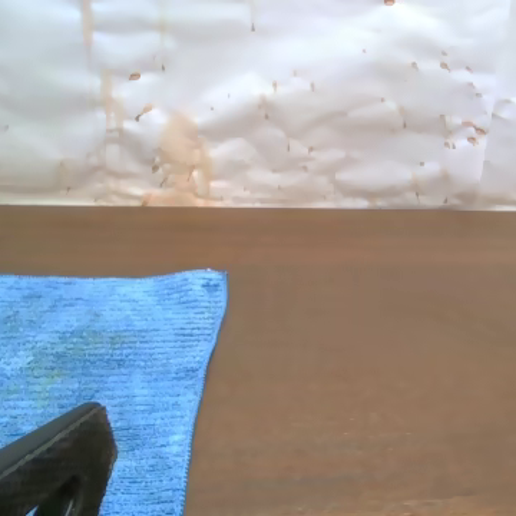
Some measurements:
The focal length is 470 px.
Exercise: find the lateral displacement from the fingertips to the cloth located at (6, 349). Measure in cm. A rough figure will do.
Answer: Probably 25 cm left.
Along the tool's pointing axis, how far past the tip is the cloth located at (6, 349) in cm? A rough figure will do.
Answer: That'd be 19 cm.
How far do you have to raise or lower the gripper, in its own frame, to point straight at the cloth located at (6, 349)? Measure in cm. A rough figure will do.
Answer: Move 14 cm down.
